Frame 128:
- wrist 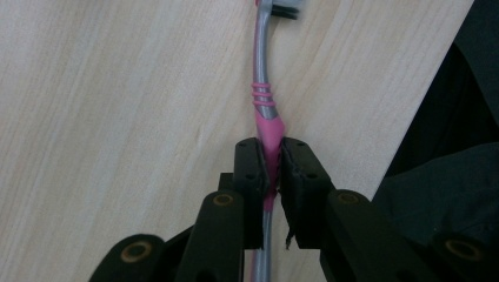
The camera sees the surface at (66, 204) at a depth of 11.8 cm.
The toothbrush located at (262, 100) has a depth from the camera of 9.7 cm.
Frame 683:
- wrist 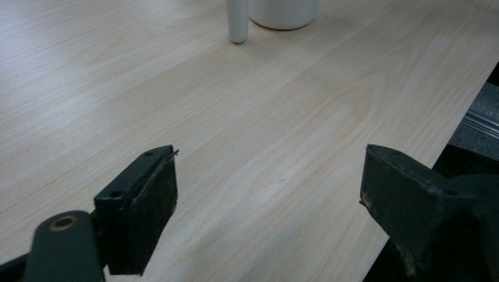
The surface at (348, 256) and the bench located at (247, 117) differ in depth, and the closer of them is the surface at (348, 256).
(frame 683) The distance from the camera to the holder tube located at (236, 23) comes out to 21.2 cm.
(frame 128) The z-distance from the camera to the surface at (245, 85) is 10.9 cm.
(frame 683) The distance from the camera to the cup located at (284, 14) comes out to 22.8 cm.
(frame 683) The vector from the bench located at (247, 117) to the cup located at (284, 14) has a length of 11.7 cm.
